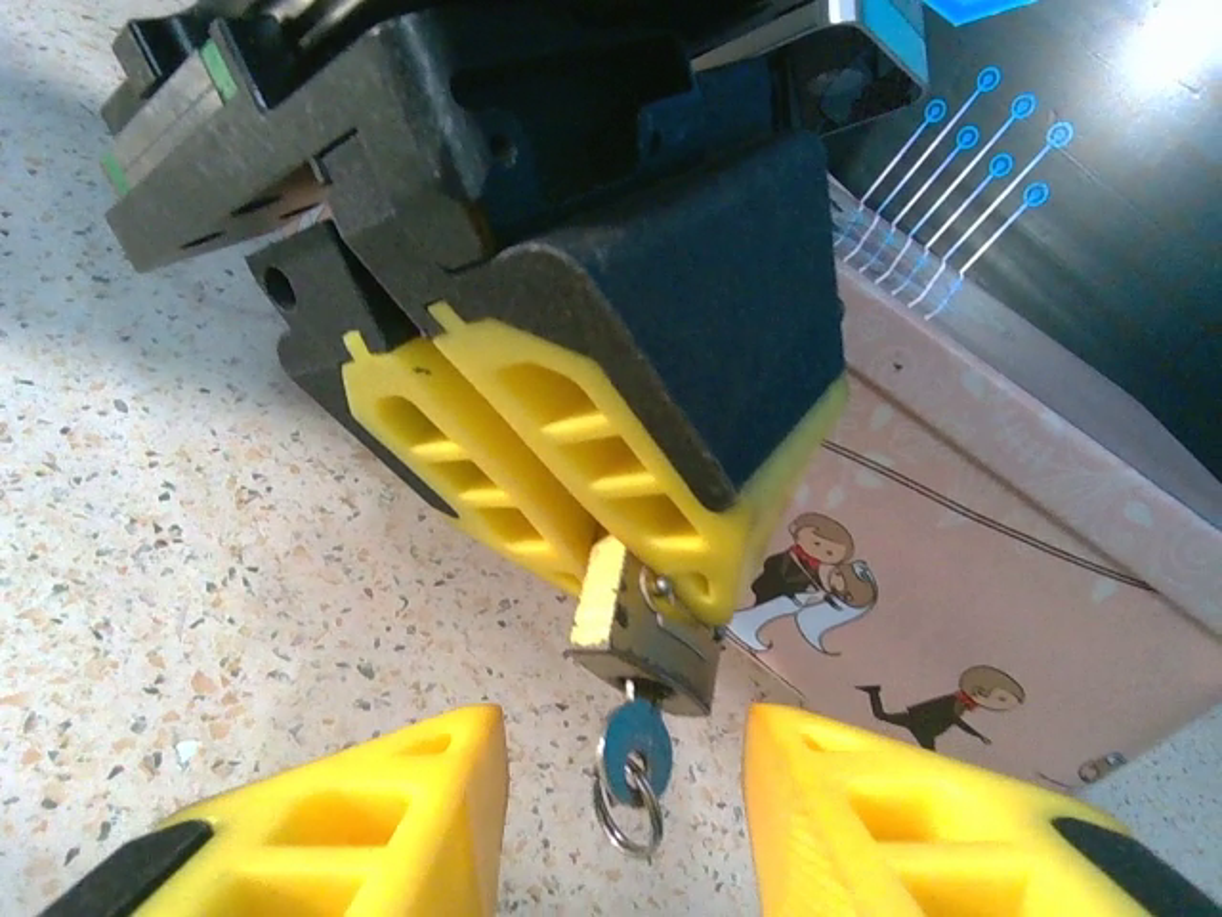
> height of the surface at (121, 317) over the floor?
It's 0mm up.
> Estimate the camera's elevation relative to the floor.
It's 161mm up.
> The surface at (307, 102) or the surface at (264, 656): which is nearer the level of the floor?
The surface at (264, 656) is lower.
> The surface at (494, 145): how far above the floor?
Its height is 132mm.
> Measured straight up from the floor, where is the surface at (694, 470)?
It's 112mm up.
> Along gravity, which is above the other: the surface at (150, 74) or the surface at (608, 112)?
It's the surface at (608, 112).
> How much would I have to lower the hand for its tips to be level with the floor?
The tips are 82mm up.
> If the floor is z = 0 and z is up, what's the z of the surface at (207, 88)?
It's 117mm up.
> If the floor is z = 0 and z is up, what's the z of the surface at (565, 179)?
Its height is 130mm.
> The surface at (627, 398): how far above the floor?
It's 117mm up.
